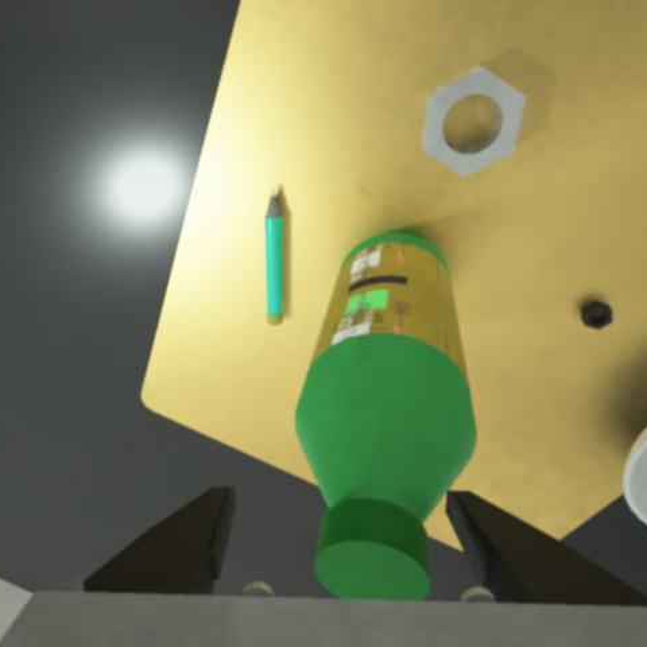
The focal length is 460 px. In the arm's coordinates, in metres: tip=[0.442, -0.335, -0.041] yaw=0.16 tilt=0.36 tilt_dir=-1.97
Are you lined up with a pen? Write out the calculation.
Pen: at (274, 262)
Going straight down, the gripper lands at: (347, 449)
Offset right in the image ≈ -0.058 m
Offset up in the image ≈ -0.003 m
Image right, in the arm's axes = (cos(yaw), sin(yaw)) = (cos(0.16), sin(0.16)) = (0.987, 0.159)
Image up, in the arm's axes = (-sin(yaw), cos(yaw)) = (-0.159, 0.987)
Move = offset right * image right + offset up * image up = -0.058 * (0.987, 0.159) + (-0.003) * (-0.159, 0.987) = (-0.057, -0.012) m
Goal = tip + move = (0.442, -0.335) + (-0.057, -0.012) = (0.385, -0.347) m
Distance to move = sqrt((-0.057)^2 + (-0.012)^2) = 0.058 m
Lined up (within 0.02 m)? 0.058 >= 0.02, so no
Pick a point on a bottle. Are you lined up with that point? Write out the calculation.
Bottle: at (386, 417)
Going straight down, the gripper lands at: (347, 449)
Offset right in the image ≈ 0.010 m
Offset up in the image ≈ 0.007 m
Image right, in the arm's axes = (cos(yaw), sin(yaw)) = (cos(0.16), sin(0.16)) = (0.987, 0.159)
Image up, in the arm's axes = (-sin(yaw), cos(yaw)) = (-0.159, 0.987)
Move = offset right * image right + offset up * image up = 0.010 * (0.987, 0.159) + 0.007 * (-0.159, 0.987) = (0.009, 0.008) m
Goal = tip + move = (0.442, -0.335) + (0.009, 0.008) = (0.451, -0.327) m
Distance to move = sqrt(0.009^2 + 0.008^2) = 0.012 m
Lined up (within 0.02 m)? 0.012 < 0.02, so yes
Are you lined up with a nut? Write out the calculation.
Nut: at (496, 135)
Going straight down, the gripper lands at: (347, 449)
Offset right in the image ≈ 0.047 m
Offset up in the image ≈ 0.069 m
Image right, in the arm's axes = (cos(yaw), sin(yaw)) = (cos(0.16), sin(0.16)) = (0.987, 0.159)
Image up, in the arm's axes = (-sin(yaw), cos(yaw)) = (-0.159, 0.987)
Move = offset right * image right + offset up * image up = 0.047 * (0.987, 0.159) + 0.069 * (-0.159, 0.987) = (0.035, 0.076) m
Goal = tip + move = (0.442, -0.335) + (0.035, 0.076) = (0.477, -0.259) m
Distance to move = sqrt(0.035^2 + 0.076^2) = 0.084 m
Lined up (within 0.02 m)? 0.084 >= 0.02, so no
